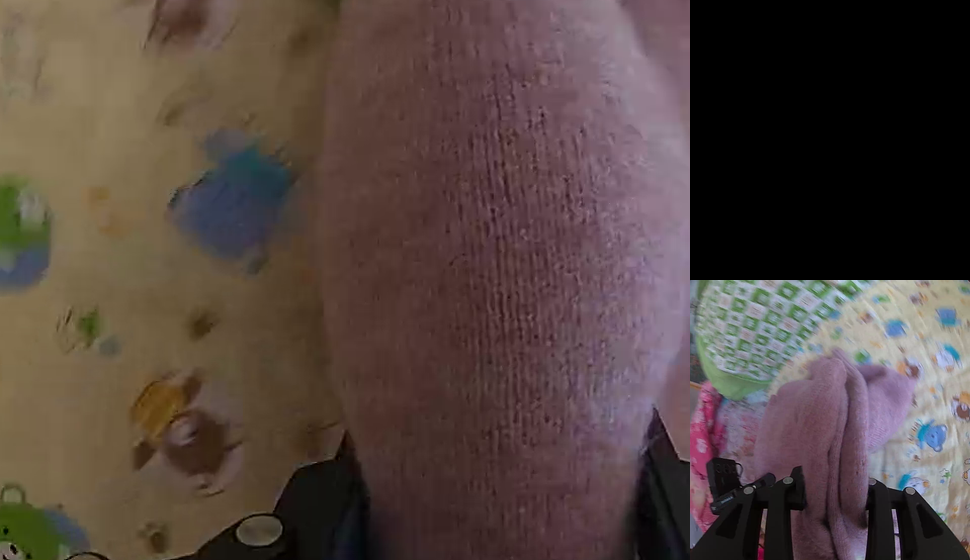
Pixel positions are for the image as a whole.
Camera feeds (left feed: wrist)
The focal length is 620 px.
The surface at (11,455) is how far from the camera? Approximately 129 millimetres.
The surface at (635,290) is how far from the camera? Approximately 89 millimetres.
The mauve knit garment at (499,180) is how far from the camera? Approximately 92 millimetres.
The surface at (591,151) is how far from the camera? Approximately 92 millimetres.
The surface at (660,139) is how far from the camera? Approximately 101 millimetres.
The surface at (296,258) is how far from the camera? Approximately 169 millimetres.
